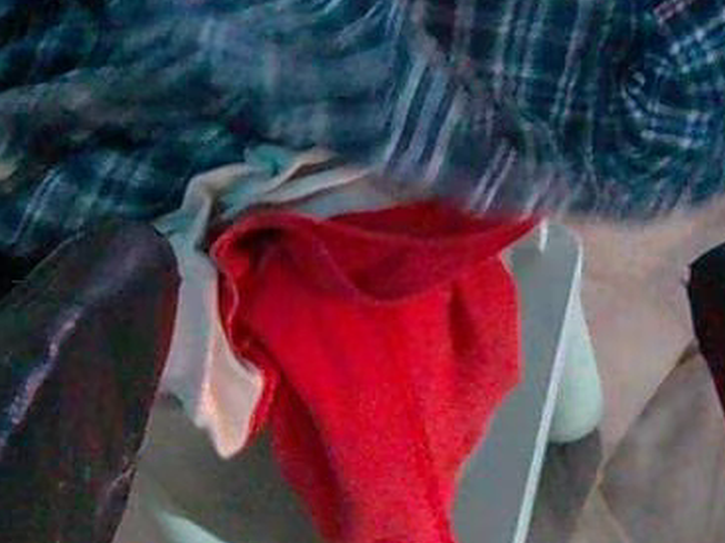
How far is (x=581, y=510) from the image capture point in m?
0.781

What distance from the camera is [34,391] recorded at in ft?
0.216

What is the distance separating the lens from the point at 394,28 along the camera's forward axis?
19.1cm

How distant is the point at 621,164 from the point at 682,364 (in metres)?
0.692

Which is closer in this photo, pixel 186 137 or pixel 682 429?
pixel 186 137

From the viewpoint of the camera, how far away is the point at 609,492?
2.580 feet

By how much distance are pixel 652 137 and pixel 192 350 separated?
14.1 cm

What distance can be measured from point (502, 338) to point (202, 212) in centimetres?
11.9

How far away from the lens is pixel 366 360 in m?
0.242

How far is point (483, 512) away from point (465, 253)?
1.026ft

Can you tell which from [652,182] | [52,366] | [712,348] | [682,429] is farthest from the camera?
[682,429]

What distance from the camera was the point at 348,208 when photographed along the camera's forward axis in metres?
0.229

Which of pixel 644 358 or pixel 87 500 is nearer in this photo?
pixel 87 500

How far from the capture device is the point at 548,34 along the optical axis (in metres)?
0.245

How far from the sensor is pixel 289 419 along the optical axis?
0.827ft

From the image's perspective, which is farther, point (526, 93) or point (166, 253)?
point (526, 93)

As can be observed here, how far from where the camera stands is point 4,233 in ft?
0.764

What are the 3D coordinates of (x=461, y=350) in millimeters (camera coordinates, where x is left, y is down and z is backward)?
(-35, 27, -283)

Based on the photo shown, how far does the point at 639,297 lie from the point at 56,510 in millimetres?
894

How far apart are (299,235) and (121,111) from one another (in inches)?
2.40

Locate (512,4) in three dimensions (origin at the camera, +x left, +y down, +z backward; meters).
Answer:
(-0.046, -0.082, -0.241)

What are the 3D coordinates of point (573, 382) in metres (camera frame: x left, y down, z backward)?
(-0.189, 0.098, -0.720)

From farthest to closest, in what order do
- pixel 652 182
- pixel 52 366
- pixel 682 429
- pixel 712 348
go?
pixel 682 429 → pixel 652 182 → pixel 712 348 → pixel 52 366
